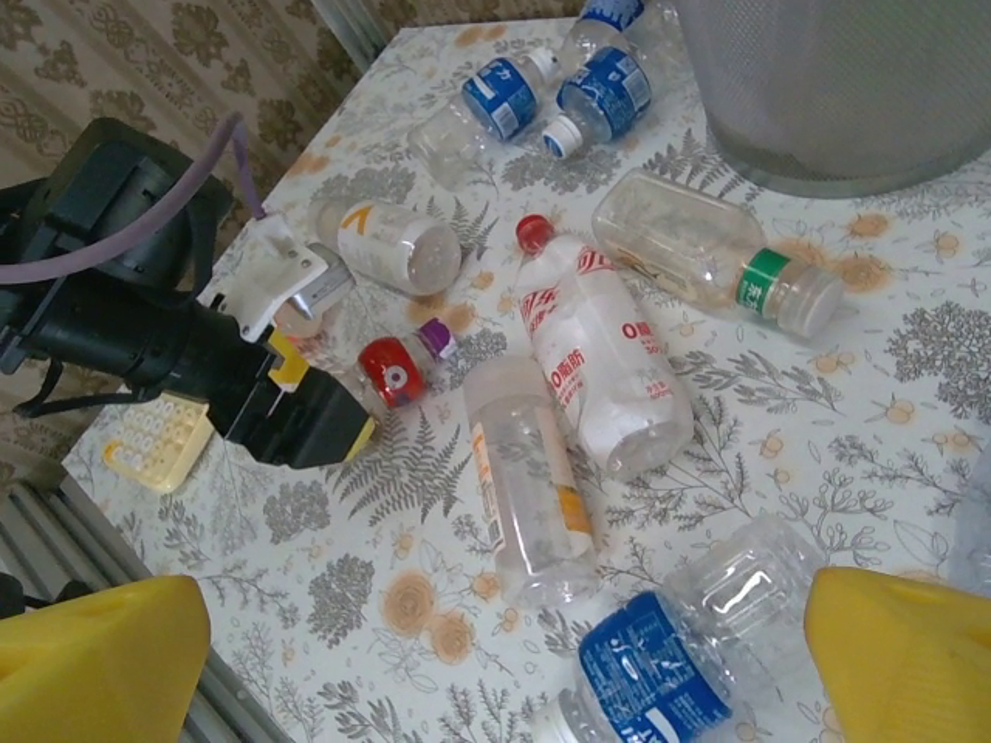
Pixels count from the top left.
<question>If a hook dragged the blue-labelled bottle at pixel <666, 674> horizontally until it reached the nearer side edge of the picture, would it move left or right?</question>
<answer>right</answer>
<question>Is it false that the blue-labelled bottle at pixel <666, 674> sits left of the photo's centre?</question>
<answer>yes</answer>
